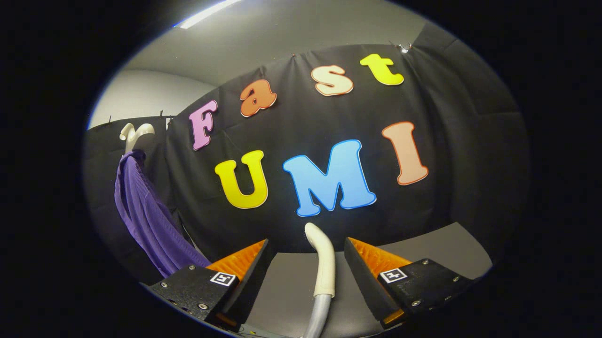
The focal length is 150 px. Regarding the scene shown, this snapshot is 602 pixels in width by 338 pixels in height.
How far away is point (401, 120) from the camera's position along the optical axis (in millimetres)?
514

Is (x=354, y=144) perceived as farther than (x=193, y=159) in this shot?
No

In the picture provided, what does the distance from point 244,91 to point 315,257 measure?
0.907m

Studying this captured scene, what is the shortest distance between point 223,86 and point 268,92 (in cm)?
35.4

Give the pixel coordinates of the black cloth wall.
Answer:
[470,141]

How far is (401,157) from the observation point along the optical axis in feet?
1.745

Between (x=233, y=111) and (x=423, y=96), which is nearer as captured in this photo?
(x=423, y=96)

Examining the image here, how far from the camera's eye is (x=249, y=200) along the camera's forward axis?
2.269ft

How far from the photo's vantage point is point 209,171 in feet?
2.404

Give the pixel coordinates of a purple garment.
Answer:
(146,216)

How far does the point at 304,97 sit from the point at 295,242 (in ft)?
2.529

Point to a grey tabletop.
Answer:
[291,281]

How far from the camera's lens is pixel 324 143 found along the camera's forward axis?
0.608 metres

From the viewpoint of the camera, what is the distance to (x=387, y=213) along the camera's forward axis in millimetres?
563

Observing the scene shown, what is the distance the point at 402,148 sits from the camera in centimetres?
52.7

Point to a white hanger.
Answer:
(134, 134)

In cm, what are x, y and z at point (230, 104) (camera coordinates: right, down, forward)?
(-41.6, -44.1, 69.2)

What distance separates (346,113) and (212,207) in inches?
34.12

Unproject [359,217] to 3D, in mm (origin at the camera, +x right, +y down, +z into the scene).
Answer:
(218, 201, 591)

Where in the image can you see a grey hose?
[317, 314]

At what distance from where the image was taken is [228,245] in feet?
2.385

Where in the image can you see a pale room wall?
(141, 94)

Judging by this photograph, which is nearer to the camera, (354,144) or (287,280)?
(287,280)
